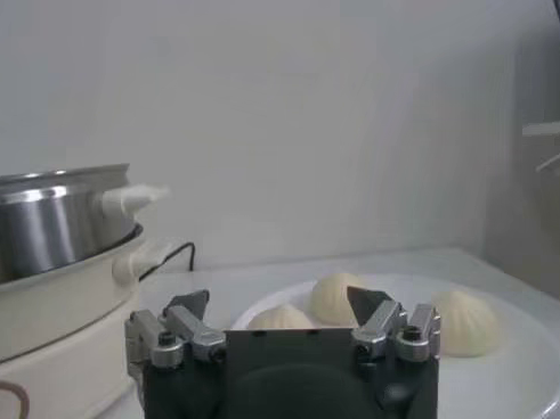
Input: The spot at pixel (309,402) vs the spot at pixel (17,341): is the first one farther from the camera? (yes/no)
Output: No
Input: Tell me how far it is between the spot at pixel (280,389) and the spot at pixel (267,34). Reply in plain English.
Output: The vector from the spot at pixel (280,389) to the spot at pixel (267,34) has a length of 64.9 centimetres.
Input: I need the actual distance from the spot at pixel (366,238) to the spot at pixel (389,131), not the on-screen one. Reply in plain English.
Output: The spot at pixel (366,238) and the spot at pixel (389,131) sit about 20.5 centimetres from each other.
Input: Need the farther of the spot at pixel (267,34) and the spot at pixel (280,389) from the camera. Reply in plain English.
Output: Comparing how far the spot at pixel (267,34) and the spot at pixel (280,389) are from the camera, the farther is the spot at pixel (267,34).
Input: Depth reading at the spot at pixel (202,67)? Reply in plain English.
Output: The spot at pixel (202,67) has a depth from the camera of 66.4 centimetres.
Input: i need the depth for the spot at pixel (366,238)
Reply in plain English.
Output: Measured from the camera, the spot at pixel (366,238) is 73.2 centimetres away.
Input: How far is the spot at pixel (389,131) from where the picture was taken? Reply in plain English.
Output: The spot at pixel (389,131) lies at roughly 70.0 centimetres from the camera.
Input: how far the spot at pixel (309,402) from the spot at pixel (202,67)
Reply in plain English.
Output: The direct distance between the spot at pixel (309,402) and the spot at pixel (202,67) works out to 64.6 centimetres.
